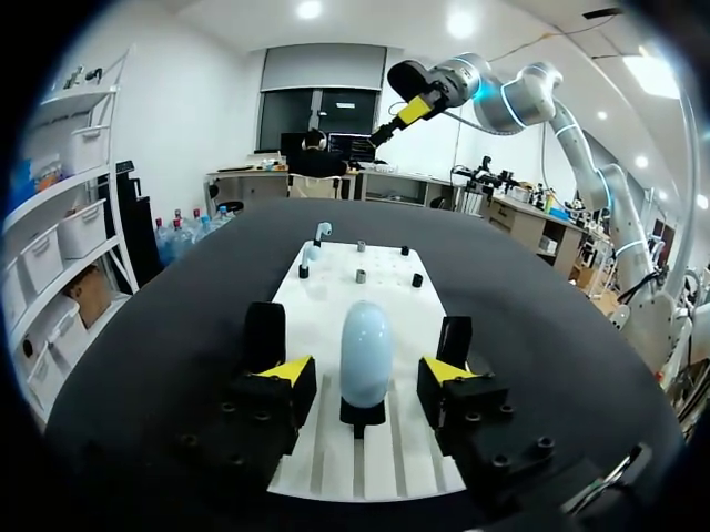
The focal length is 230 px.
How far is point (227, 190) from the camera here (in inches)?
99.14

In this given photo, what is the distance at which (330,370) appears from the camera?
5.52 inches

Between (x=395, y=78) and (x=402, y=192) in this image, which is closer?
(x=395, y=78)

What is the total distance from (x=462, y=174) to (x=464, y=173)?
0.042m

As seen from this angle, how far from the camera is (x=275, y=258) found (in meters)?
0.290

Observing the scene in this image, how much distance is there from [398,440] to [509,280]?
29.1 centimetres

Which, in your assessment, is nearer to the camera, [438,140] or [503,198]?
[503,198]

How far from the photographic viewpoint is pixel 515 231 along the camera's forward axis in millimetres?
1544

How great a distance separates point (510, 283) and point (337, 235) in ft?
0.940

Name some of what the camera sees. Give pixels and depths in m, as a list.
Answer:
- pale earbud case (365, 344): 0.094 m

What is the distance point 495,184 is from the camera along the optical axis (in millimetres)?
1729

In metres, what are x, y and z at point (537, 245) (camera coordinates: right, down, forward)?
(1.461, -0.214, 1.594)

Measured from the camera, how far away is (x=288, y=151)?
2.173 m

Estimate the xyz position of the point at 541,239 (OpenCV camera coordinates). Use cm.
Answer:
(164.6, -28.7, 172.2)

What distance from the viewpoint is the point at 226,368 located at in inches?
5.24

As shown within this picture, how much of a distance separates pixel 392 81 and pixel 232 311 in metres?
0.408

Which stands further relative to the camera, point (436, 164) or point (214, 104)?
point (436, 164)

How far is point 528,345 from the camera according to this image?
7.07 inches
